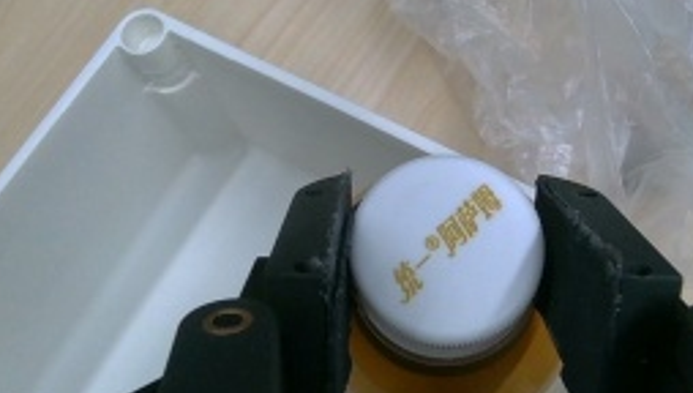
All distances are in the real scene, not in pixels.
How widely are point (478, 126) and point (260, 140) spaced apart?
0.096 m

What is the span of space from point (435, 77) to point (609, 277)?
8.78 inches

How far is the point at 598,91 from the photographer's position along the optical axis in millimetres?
212

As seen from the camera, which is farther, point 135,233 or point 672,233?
point 135,233

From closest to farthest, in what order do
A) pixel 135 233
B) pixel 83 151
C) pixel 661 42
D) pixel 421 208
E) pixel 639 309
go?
1. pixel 639 309
2. pixel 421 208
3. pixel 661 42
4. pixel 83 151
5. pixel 135 233

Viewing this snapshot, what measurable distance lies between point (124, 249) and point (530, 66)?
0.190 m

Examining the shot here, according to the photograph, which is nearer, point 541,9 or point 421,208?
point 421,208

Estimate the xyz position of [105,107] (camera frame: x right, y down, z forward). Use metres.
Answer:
(-0.088, -0.033, 0.224)

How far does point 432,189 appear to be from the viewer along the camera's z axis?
9.2cm

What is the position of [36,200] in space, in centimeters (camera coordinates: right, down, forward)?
(-10.8, 0.1, 21.7)

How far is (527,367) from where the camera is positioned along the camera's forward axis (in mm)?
95

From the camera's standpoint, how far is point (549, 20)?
0.216 m

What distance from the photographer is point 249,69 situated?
20.8 centimetres

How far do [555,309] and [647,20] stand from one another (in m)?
0.156

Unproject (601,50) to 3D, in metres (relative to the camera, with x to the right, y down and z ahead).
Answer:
(0.093, -0.053, 0.208)

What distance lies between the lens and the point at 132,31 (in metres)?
0.220

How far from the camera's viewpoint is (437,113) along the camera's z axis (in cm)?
27.8

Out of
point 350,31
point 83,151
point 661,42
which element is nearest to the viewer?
point 661,42

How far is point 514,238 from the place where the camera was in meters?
0.088

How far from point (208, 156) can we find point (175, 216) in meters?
0.031

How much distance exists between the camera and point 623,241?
0.255 ft

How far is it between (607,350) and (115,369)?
0.234m

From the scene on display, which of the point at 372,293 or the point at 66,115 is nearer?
the point at 372,293
